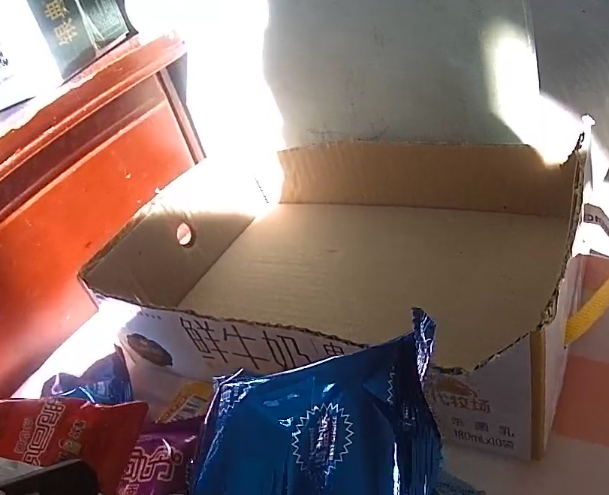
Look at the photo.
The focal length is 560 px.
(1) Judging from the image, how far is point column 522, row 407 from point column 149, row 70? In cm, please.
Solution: 39.3 cm
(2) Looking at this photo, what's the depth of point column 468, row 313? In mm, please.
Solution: 323 mm
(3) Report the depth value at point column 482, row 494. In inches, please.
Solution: 9.0 in
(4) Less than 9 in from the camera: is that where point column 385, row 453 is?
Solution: yep
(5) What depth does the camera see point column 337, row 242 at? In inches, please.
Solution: 16.4 in
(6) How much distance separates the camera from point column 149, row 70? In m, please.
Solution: 0.454 m
